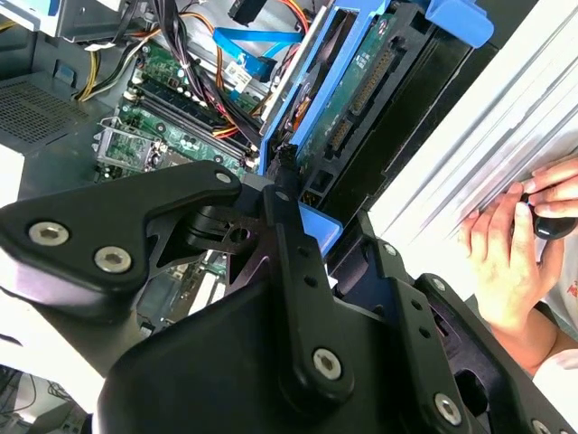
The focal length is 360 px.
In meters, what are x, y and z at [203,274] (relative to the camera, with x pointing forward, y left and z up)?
(0.512, 0.120, -0.084)

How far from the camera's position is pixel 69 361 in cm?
6.1

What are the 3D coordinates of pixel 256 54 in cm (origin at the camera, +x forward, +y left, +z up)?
(38.3, 3.3, 17.2)

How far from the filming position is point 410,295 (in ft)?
0.313

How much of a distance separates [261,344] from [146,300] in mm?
399

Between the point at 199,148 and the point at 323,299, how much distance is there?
0.379 metres

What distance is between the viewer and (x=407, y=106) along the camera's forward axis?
0.416 ft

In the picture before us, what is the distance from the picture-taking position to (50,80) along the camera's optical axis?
40.0 cm

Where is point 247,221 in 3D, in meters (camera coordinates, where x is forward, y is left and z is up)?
(0.108, 0.012, -0.002)

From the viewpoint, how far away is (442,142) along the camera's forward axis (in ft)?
1.358

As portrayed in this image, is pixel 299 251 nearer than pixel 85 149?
Yes

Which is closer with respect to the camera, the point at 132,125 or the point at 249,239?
the point at 249,239

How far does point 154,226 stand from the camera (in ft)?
0.283

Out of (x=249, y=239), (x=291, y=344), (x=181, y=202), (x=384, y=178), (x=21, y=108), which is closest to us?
(x=291, y=344)

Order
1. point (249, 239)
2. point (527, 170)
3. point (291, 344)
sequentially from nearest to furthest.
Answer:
point (291, 344) < point (249, 239) < point (527, 170)

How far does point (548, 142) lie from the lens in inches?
16.02

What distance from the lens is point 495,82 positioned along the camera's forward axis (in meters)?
0.378

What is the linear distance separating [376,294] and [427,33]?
0.277 ft

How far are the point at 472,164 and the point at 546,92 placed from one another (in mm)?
102

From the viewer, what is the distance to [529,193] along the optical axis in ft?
1.353

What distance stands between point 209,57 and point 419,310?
37.3 centimetres

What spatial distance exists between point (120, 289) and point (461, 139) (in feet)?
1.412

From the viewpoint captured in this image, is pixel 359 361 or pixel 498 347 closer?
pixel 359 361
